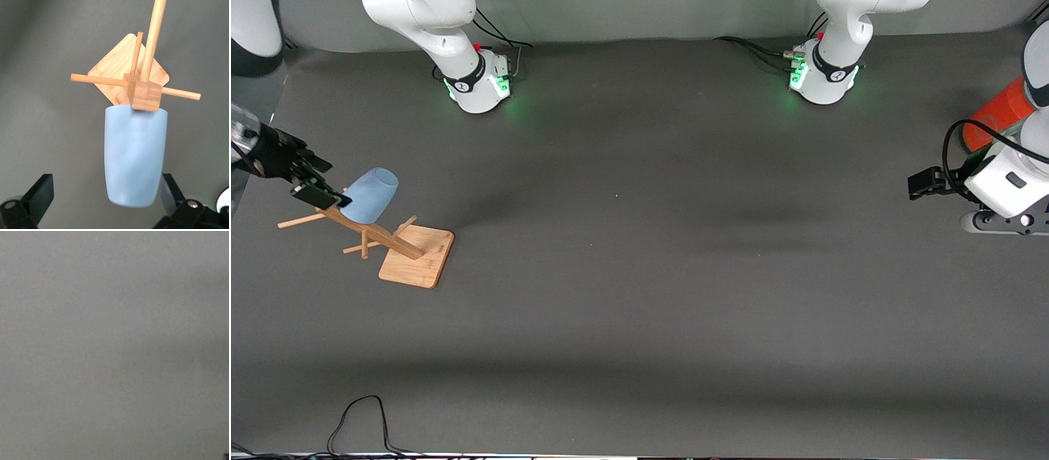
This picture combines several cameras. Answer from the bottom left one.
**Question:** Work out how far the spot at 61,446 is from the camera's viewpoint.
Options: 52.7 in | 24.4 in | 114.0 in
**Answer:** 24.4 in

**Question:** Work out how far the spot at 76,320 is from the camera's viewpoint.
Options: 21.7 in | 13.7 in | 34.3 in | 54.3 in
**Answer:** 21.7 in

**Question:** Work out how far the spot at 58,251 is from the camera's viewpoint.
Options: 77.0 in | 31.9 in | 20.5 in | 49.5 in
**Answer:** 20.5 in

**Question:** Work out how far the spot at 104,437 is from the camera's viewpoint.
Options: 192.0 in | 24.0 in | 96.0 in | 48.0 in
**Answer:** 24.0 in

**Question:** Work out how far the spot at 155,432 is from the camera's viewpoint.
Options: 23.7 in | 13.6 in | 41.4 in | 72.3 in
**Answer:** 23.7 in

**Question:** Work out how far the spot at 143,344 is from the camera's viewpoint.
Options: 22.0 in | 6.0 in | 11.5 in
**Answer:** 22.0 in

